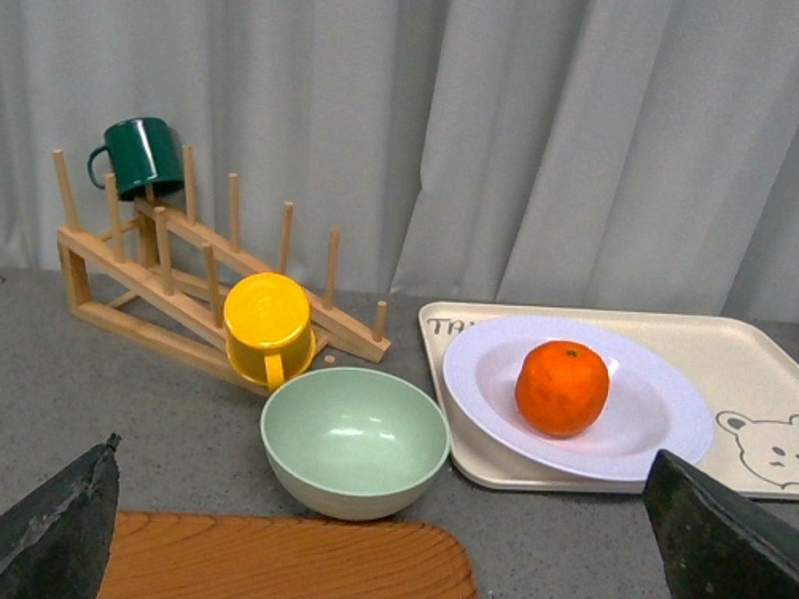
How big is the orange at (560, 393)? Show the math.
Real size ~ 7.9 cm
Edge pixels: (547, 434), (577, 343)
Size in pixels = sqrt((577 - 547)**2 + (434 - 343)**2) = 96 px
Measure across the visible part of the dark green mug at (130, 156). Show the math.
Real size ~ 7.1 cm
Edge pixels: (123, 122), (139, 193)
Size in pixels = sqrt((139 - 123)**2 + (193 - 122)**2) = 73 px
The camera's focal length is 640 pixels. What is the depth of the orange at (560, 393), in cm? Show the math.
Distance from the camera = focal length * real size / size in pixels = 640 * 7.9 / 96 = 52.7 cm
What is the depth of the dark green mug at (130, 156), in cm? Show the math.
Distance from the camera = focal length * real size / size in pixels = 640 * 7.1 / 73 = 62.2 cm
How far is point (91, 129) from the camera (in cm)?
66.7
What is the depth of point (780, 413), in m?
0.606
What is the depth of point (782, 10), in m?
0.578
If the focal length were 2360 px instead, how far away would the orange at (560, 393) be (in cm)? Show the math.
Distance from the camera = focal length * real size / size in pixels = 2360 * 7.9 / 96 = 194.2 cm
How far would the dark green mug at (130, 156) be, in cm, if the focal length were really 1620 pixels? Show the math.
Distance from the camera = focal length * real size / size in pixels = 1620 * 7.1 / 73 = 157.6 cm
